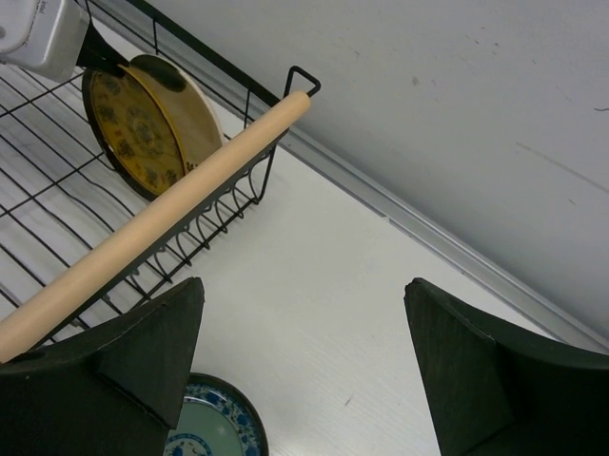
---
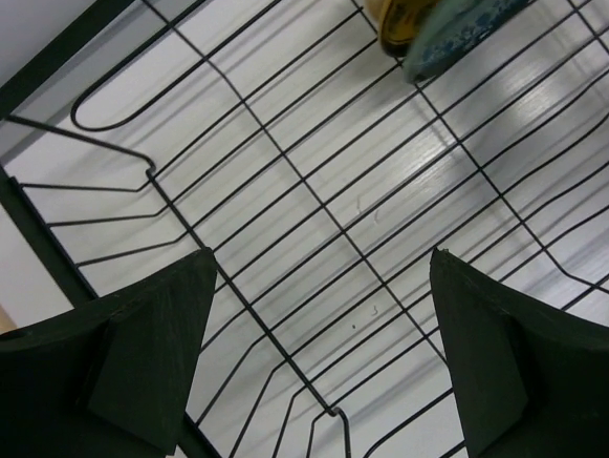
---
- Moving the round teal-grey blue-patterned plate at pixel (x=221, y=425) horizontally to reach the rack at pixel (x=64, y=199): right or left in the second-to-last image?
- Left
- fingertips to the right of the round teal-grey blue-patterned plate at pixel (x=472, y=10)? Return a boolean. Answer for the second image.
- False
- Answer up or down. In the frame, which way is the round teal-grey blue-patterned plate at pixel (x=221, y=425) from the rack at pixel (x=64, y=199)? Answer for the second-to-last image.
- Down
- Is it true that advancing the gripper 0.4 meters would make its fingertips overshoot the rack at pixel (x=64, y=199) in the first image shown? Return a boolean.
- True
